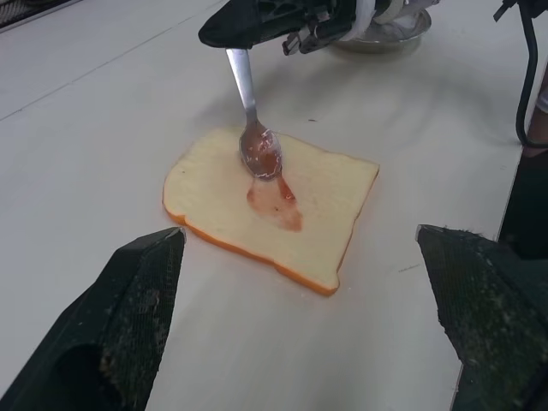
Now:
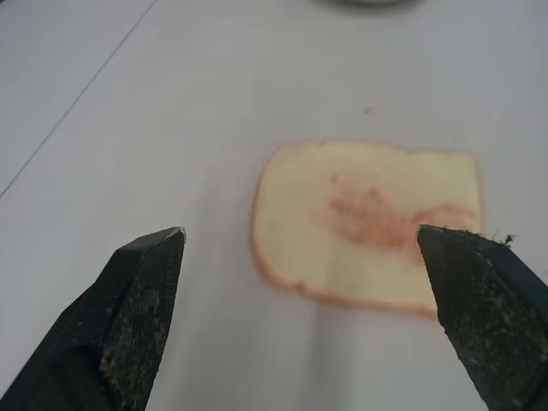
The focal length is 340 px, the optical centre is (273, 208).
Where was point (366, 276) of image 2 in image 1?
[235, 228]
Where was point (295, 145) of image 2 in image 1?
[236, 130]
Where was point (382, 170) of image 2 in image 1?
[293, 161]
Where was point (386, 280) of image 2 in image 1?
[249, 235]
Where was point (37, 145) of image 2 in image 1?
[54, 90]
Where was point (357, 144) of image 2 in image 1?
[284, 139]
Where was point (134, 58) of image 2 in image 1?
[153, 51]
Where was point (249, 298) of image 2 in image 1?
[142, 222]
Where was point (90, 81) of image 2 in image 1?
[114, 59]
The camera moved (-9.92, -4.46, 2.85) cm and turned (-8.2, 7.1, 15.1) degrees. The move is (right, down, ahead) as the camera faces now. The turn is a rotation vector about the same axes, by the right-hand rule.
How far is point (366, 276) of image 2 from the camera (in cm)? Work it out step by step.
In image 1: (235, 228)
Lens distortion: small
With the camera's turn undone = (235, 228) rotated by (8.2, -7.1, -15.1) degrees = (192, 195)
Shift in x = 192 - 366 = -174 px
Pixels from centre = 192 - 273 = -81 px
Depth = (focal length · move right - pixels from centre · move ahead) / shift = (340 · (-9.92) - (-81) · 2.85) / (-174) = (-3372.8 - (-230.85)) / (-174) = -3141.95 / (-174) = 18.1 cm
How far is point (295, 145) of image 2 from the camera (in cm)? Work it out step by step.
In image 1: (236, 130)
Lens distortion: small
With the camera's turn undone = (236, 130) rotated by (8.2, -7.1, -15.1) degrees = (163, 94)
Shift in x = 163 - 295 = -132 px
Pixels from centre = 163 - 273 = -110 px
Depth = (focal length · move right - pixels from centre · move ahead) / shift = (340 · (-9.92) - (-110) · 2.85) / (-132) = (-3372.8 - (-313.5)) / (-132) = -3059.3 / (-132) = 23.2 cm
